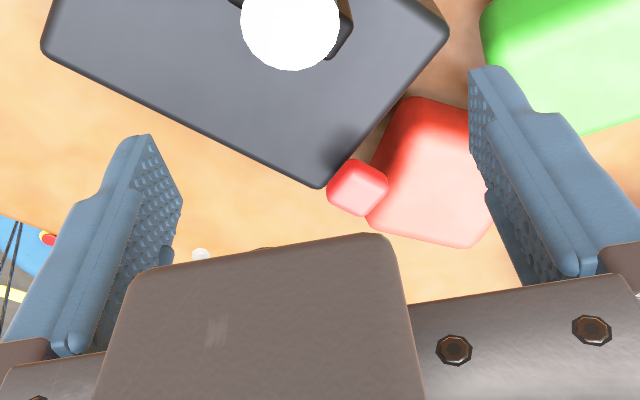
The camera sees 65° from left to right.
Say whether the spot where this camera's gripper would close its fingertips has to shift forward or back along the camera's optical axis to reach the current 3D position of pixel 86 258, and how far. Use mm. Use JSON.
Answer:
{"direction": "back", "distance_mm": 44}

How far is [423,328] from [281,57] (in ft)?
0.466

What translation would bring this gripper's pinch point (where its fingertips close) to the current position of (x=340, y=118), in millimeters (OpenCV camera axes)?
(14, -28, 133)

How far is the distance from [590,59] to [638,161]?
0.553 feet

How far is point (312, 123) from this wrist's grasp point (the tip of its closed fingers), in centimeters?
13.7

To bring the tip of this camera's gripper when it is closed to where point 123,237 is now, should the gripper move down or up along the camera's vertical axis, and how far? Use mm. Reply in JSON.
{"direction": "down", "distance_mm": 28}

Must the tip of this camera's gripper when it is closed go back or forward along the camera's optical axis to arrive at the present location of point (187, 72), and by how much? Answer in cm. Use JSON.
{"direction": "forward", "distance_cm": 11.1}

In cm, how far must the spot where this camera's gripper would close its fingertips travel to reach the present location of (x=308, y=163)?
15.2

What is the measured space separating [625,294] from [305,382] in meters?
0.049

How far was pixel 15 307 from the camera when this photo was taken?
1.658 meters

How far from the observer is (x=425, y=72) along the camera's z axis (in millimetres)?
328

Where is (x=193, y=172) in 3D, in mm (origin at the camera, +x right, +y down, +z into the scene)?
(-93, -20, 372)

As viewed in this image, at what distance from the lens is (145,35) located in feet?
0.836

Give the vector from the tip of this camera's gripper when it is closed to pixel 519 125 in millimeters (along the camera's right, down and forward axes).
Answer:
(48, 1, -40)

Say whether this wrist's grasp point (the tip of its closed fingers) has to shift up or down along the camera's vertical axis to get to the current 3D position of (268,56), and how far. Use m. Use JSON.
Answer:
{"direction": "up", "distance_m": 0.035}

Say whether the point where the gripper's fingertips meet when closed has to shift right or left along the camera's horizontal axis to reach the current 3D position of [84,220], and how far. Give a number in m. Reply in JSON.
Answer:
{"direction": "left", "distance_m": 0.055}

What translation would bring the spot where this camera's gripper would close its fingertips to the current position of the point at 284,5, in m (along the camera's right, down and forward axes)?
(-0.010, -0.050, 0.020)

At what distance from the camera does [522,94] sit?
129 millimetres

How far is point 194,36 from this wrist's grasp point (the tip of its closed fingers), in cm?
13.3

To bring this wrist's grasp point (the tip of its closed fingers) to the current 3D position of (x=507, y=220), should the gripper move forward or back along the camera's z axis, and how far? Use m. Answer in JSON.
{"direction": "back", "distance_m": 0.030}
